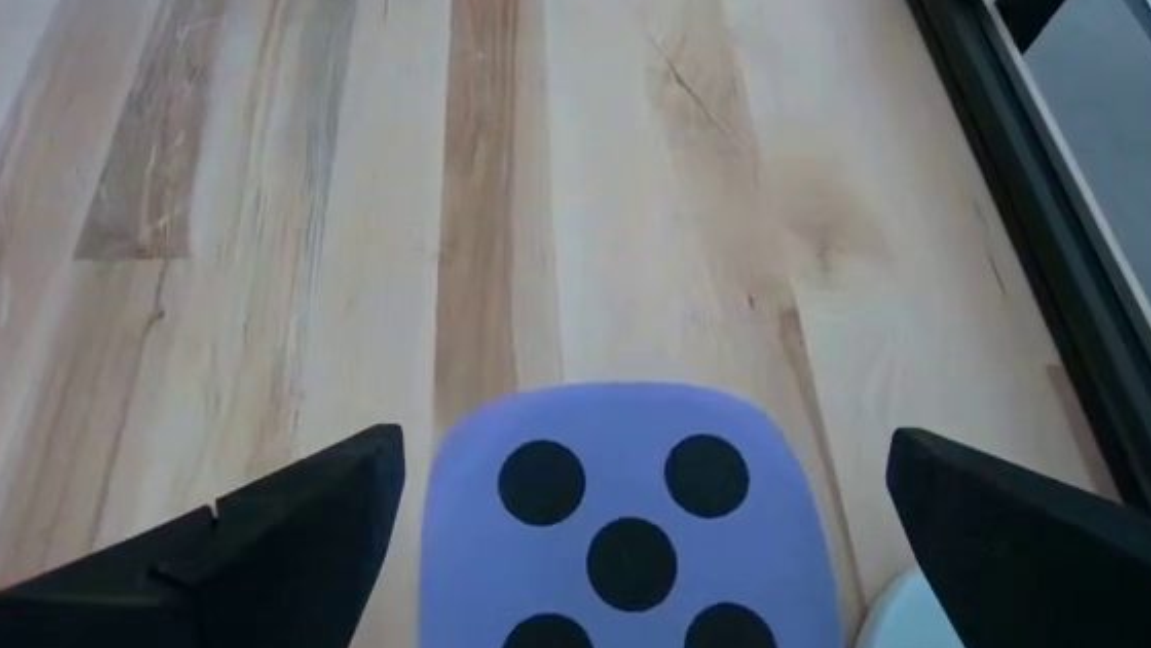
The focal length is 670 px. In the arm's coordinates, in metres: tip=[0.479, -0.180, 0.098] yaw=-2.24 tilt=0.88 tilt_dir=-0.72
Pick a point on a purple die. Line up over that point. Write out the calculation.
Purple die: at (629, 572)
Spot straight below the gripper: (633, 496)
Offset right in the picture ≈ 0.000 m
Offset up in the picture ≈ -0.014 m
Picture right, in the arm's axes = (cos(yaw), sin(yaw)) = (cos(-2.24), sin(-2.24)) = (-0.620, -0.784)
Picture up, in the arm's axes = (-sin(yaw), cos(yaw)) = (0.784, -0.620)
Move = offset right × picture right + offset up × picture up = 0.000 × (-0.620, -0.784) + (-0.014) × (0.784, -0.620) = (-0.011, 0.009) m
New position = tip + move = (0.479, -0.180) + (-0.011, 0.009) = (0.468, -0.171) m
Length of the move = √((-0.011)² + 0.009²) = 0.014 m
Lined up before moving (within 0.02 m)? 0.014 < 0.02, so yes
